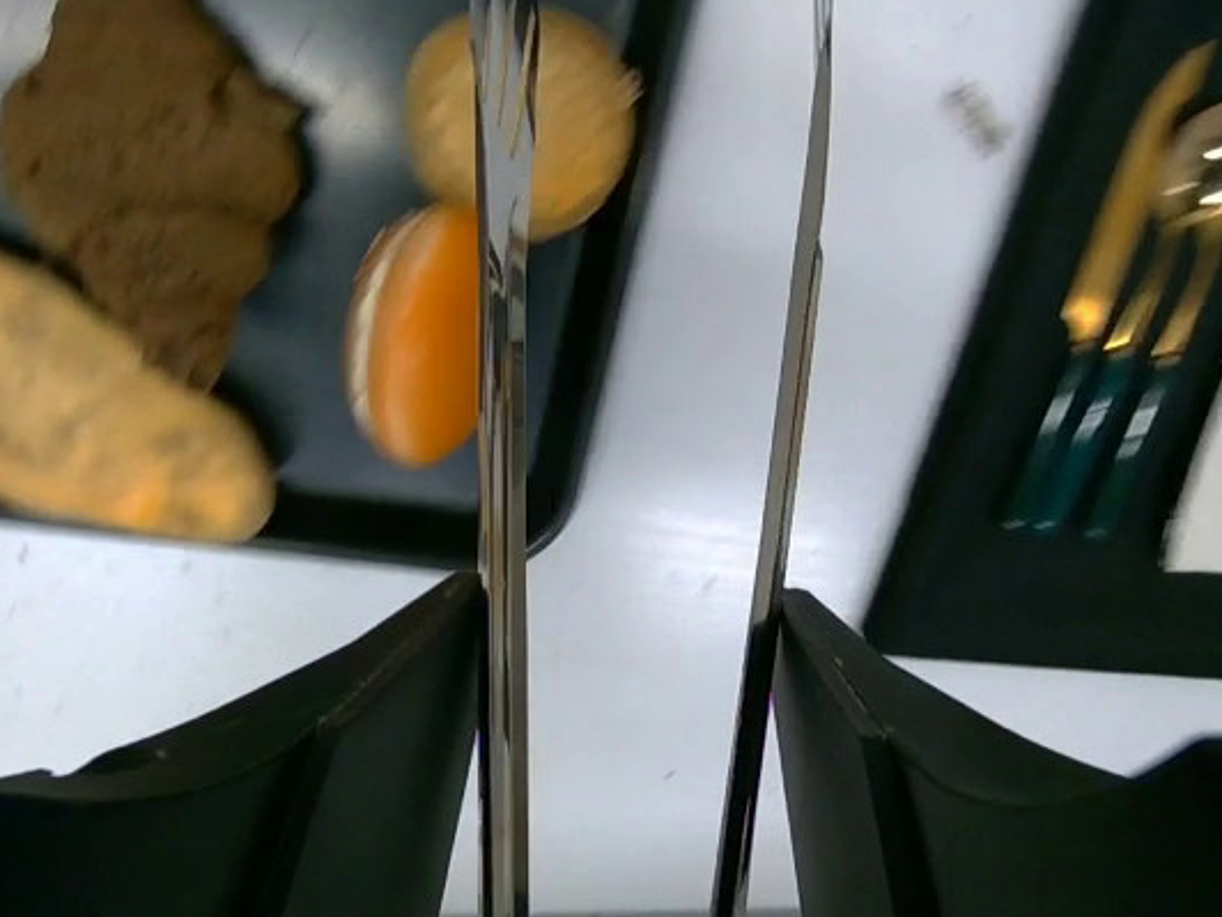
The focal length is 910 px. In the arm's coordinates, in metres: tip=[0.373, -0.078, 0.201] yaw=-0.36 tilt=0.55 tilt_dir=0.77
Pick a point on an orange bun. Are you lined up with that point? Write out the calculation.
Orange bun: pixel (414, 338)
Going straight down, the gripper lands at: (512, 348)
Error right in the image ≈ -0.032 m
Error up in the image ≈ 0.016 m
Image right, in the arm's axes = (cos(yaw), sin(yaw)) = (cos(-0.36), sin(-0.36)) = (0.936, -0.352)
Image up, in the arm's axes = (-sin(yaw), cos(yaw)) = (0.352, 0.936)
Move = error right × image right + error up × image up = -0.032 × (0.936, -0.352) + 0.016 × (0.352, 0.936) = (-0.024, 0.026) m
New position = tip + move = (0.373, -0.078) + (-0.024, 0.026) = (0.349, -0.052) m
Length of the move = √((-0.024)² + 0.026²) = 0.035 m
Lined up (within 0.02 m)? 0.035 ≥ 0.02, so no
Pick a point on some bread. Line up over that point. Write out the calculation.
Bread: pixel (586, 93)
Going straight down, the gripper lands at: (512, 348)
Error right in the image ≈ 0.022 m
Error up in the image ≈ 0.082 m
Image right, in the arm's axes = (cos(yaw), sin(yaw)) = (cos(-0.36), sin(-0.36)) = (0.936, -0.352)
Image up, in the arm's axes = (-sin(yaw), cos(yaw)) = (0.352, 0.936)
Move = error right × image right + error up × image up = 0.022 × (0.936, -0.352) + 0.082 × (0.352, 0.936) = (0.049, 0.069) m
New position = tip + move = (0.373, -0.078) + (0.049, 0.069) = (0.422, -0.009) m
Length of the move = √(0.049² + 0.069²) = 0.085 m
Already lined up (within 0.02 m)? 0.085 ≥ 0.02, so no
